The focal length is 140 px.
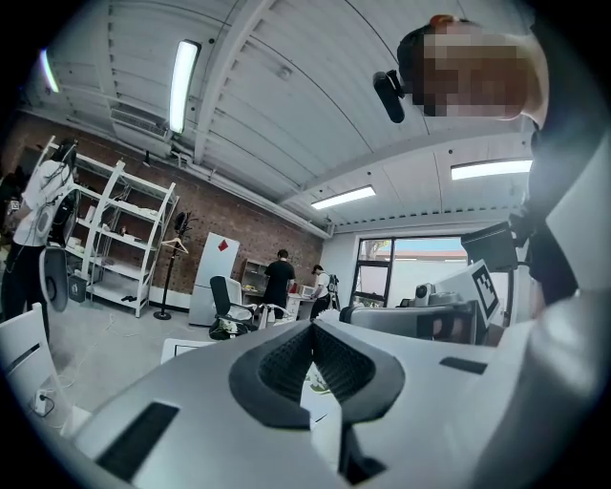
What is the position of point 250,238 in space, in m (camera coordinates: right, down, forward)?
(-1.237, -0.204, 2.995)

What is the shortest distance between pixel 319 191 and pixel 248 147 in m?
1.50

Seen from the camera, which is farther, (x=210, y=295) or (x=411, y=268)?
(x=411, y=268)

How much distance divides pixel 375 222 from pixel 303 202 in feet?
5.96

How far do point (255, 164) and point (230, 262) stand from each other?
65.63 inches

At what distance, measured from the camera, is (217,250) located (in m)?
2.02

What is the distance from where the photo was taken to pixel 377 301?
305.7 cm

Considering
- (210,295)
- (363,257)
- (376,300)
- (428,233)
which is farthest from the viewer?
(363,257)

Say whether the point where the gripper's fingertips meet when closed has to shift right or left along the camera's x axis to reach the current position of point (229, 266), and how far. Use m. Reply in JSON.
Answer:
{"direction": "left", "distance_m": 1.266}

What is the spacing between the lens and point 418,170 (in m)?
1.57

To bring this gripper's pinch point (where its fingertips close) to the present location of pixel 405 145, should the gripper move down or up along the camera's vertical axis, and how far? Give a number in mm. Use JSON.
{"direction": "up", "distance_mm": 1217}

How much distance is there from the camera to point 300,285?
150.13 inches

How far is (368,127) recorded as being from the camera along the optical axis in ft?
4.10

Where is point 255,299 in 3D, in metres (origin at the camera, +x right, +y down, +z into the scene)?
(-1.135, 1.124, 2.930)

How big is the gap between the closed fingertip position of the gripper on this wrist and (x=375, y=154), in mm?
2077

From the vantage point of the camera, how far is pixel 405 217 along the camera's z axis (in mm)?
2786

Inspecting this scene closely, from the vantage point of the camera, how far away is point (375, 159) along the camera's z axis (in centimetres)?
153.3

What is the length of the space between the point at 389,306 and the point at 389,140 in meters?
3.08

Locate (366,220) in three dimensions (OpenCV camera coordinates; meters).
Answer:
(1.465, -0.693, 3.442)

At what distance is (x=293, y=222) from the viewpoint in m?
3.67

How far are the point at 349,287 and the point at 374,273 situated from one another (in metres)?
0.72

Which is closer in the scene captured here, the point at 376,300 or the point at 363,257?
the point at 376,300

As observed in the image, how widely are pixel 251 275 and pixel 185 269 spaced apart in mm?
1297

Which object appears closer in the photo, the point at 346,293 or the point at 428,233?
the point at 428,233

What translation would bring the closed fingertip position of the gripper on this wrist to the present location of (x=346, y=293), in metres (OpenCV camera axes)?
(0.972, 1.126, 3.423)

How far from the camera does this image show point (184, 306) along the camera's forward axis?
2040mm

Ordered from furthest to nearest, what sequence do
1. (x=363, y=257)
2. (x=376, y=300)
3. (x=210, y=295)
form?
(x=363, y=257) > (x=376, y=300) > (x=210, y=295)
